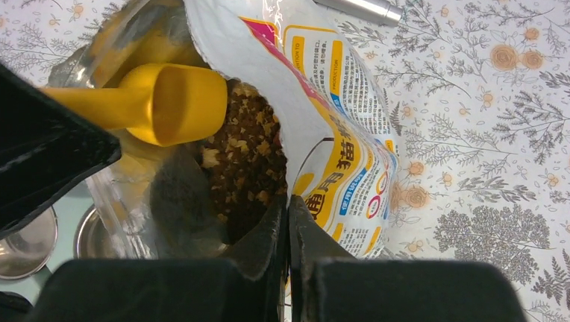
(1) Distance of the point at (x=133, y=288) from the lens?
[a] 0.03 meters [b] 0.02 meters [c] 0.05 meters [d] 0.01 meters
Solution: a
(2) Distance of the point at (x=26, y=144) from the lens?
[a] 0.29 meters [b] 0.20 meters [c] 0.44 meters [d] 0.13 meters
Solution: d
(3) Distance of the point at (x=241, y=50) from the lens?
[a] 0.06 meters [b] 0.08 meters [c] 0.17 meters [d] 0.12 meters
Solution: c
(4) Distance of the point at (x=504, y=46) from the lens?
[a] 0.46 meters [b] 0.27 meters [c] 0.79 meters
Solution: a
(5) Distance of the point at (x=371, y=21) from the lens?
[a] 0.47 meters [b] 0.82 meters
Solution: a
